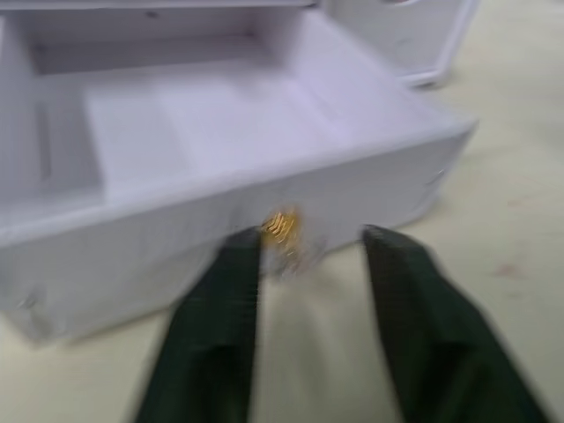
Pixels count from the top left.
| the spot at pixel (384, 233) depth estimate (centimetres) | 9.0 |
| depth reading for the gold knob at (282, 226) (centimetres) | 9.8 |
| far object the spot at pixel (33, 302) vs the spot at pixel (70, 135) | spot at pixel (70, 135) |
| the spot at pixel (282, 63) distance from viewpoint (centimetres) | 20.7 |
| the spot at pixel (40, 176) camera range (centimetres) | 13.7 |
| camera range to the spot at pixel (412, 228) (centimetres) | 14.7 |
